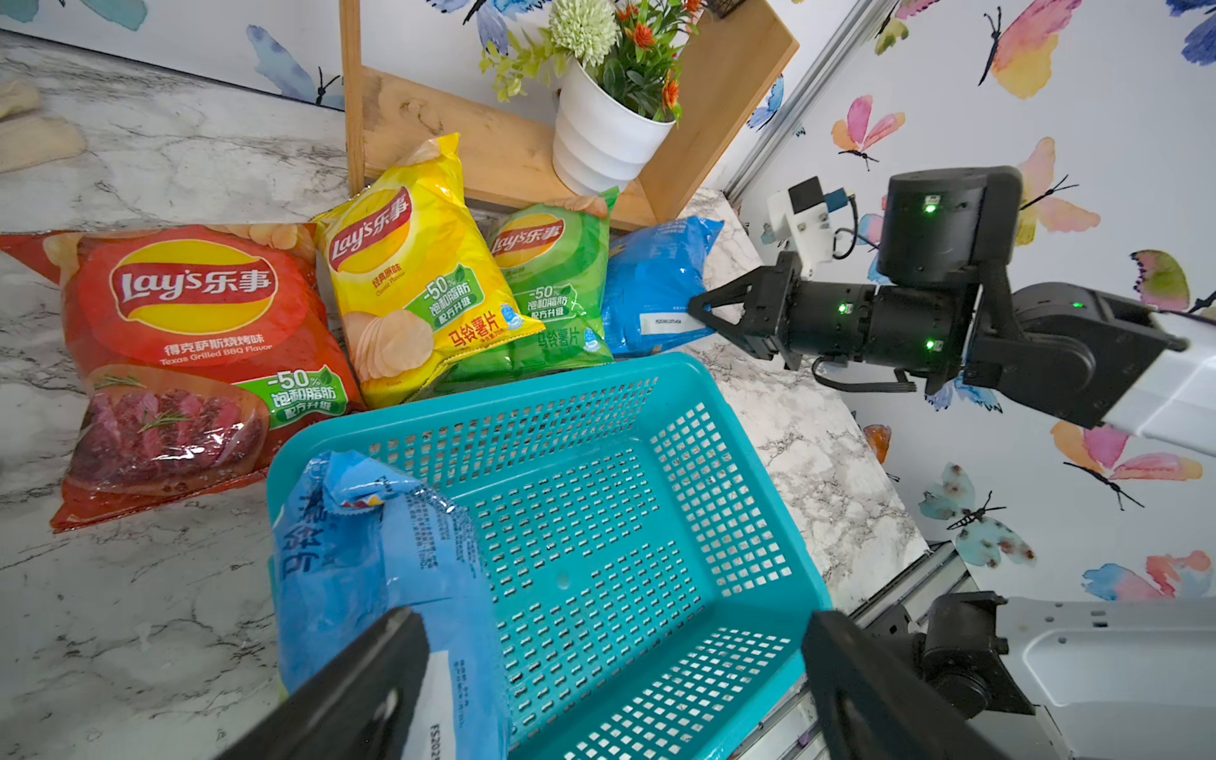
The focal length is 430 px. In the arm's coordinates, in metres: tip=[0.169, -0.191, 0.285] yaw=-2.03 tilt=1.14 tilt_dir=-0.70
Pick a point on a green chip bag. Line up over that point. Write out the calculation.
Green chip bag: pixel (551, 241)
Where the gripper would land: (492, 664)
Offset right in the image ≈ 0.017 m
Offset up in the image ≈ 0.325 m
Image right, in the arm's axes = (cos(yaw), sin(yaw)) = (cos(-2.03), sin(-2.03)) = (-0.443, -0.896)
Image up, in the arm's axes = (-sin(yaw), cos(yaw)) = (0.896, -0.443)
Move = offset right · image right + offset up · image up = 0.017 · (-0.443, -0.896) + 0.325 · (0.896, -0.443) = (0.284, -0.159) m
Goal = tip + move = (0.169, -0.191) + (0.284, -0.159) = (0.453, -0.350) m
Length of the move = √(0.284² + (-0.159)²) = 0.325 m
Lined up before moving (within 0.02 m)? 0.325 ≥ 0.02, so no
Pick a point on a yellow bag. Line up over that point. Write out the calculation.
Yellow bag: pixel (428, 307)
Where the gripper would land: (492, 664)
Offset right in the image ≈ -0.067 m
Offset up in the image ≈ 0.218 m
Image right, in the arm's axes = (cos(yaw), sin(yaw)) = (cos(-2.03), sin(-2.03)) = (-0.443, -0.896)
Image up, in the arm's axes = (-sin(yaw), cos(yaw)) = (0.896, -0.443)
Move = offset right · image right + offset up · image up = -0.067 · (-0.443, -0.896) + 0.218 · (0.896, -0.443) = (0.225, -0.037) m
Goal = tip + move = (0.169, -0.191) + (0.225, -0.037) = (0.394, -0.228) m
Length of the move = √(0.225² + (-0.037)²) = 0.228 m
Lined up before moving (within 0.02 m)? 0.228 ≥ 0.02, so no
